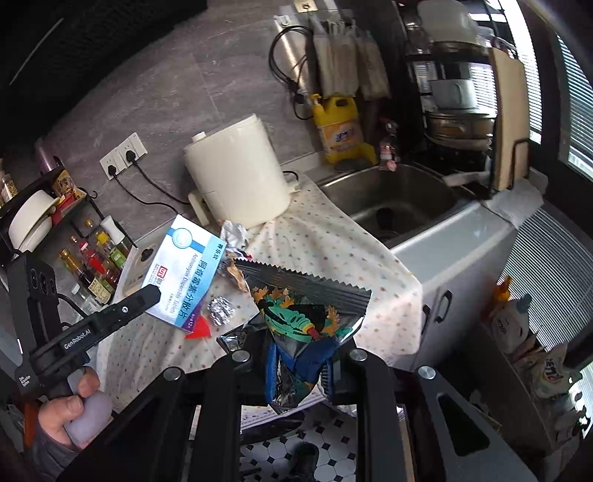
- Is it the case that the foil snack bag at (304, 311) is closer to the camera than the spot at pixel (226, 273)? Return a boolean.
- true
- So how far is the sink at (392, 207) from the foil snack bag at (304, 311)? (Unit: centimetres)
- I get 66.3 cm.
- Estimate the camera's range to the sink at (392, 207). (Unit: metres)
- 0.661 m, roughly.
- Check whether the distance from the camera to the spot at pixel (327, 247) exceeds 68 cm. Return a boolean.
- false
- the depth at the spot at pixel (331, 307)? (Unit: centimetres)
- 9.0 cm or so.
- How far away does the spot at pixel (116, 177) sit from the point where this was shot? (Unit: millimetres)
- Roughly 557 mm.
